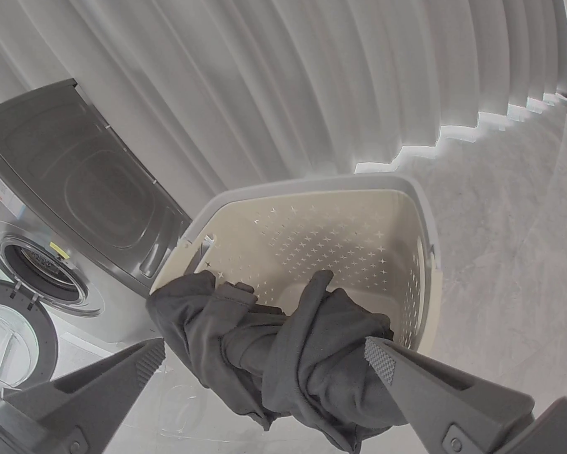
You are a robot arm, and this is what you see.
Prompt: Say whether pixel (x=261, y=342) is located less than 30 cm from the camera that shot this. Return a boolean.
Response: true

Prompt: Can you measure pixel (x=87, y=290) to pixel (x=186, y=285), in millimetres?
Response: 425 mm

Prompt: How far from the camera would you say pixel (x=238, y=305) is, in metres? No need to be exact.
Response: 0.23 m

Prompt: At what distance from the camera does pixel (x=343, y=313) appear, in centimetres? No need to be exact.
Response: 19 cm

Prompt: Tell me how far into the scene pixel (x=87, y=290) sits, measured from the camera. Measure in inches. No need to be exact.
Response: 18 in

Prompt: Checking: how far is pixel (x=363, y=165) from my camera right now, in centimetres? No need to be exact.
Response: 83 cm

